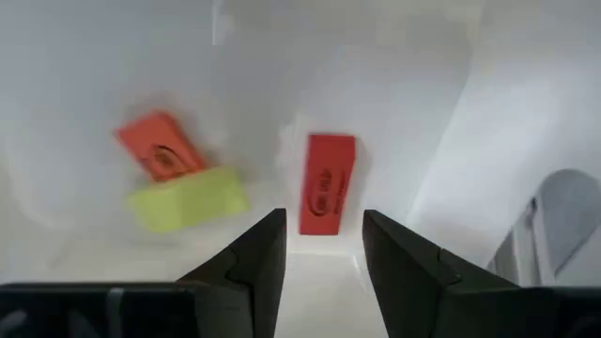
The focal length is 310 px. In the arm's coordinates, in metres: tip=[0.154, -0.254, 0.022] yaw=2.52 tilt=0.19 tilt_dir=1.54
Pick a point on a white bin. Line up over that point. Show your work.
White bin: pixel (488, 122)
Going straight down, the gripper lands at: (318, 180)
Gap right in the picture ≈ 0.076 m
Gap up in the picture ≈ 0.024 m
Picture right, in the arm's axes = (cos(yaw), sin(yaw)) = (cos(2.52), sin(2.52)) = (-0.813, 0.582)
Picture up, in the arm's axes = (-sin(yaw), cos(yaw)) = (-0.582, -0.813)
Move = gap right * picture right + gap up * picture up = 0.076 * (-0.813, 0.582) + 0.024 * (-0.582, -0.813) = (-0.076, 0.025) m
Goal = tip + move = (0.154, -0.254) + (-0.076, 0.025) = (0.078, -0.229) m
Length of the move = sqrt((-0.076)^2 + 0.025^2) = 0.080 m
Already lined up (within 0.02 m)? 0.080 >= 0.02, so no
